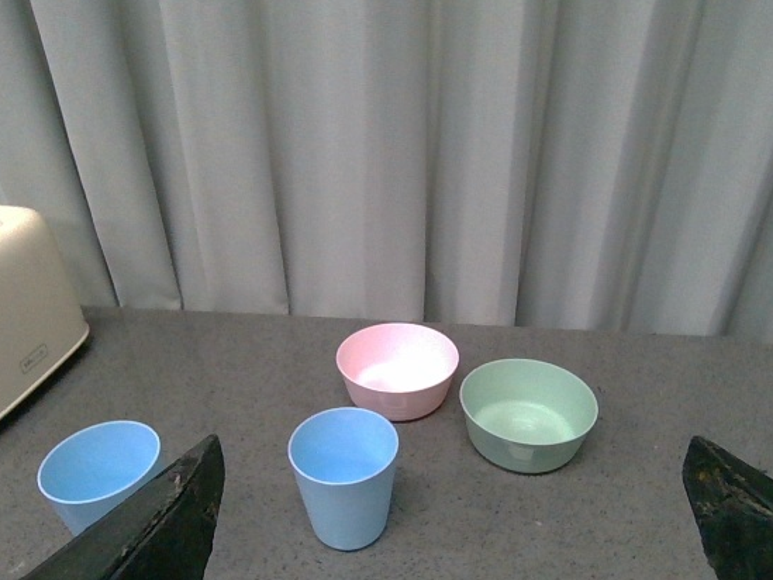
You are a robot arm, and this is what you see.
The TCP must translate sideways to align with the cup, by 22.2 cm left.
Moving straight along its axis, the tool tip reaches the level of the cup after 21.6 cm.
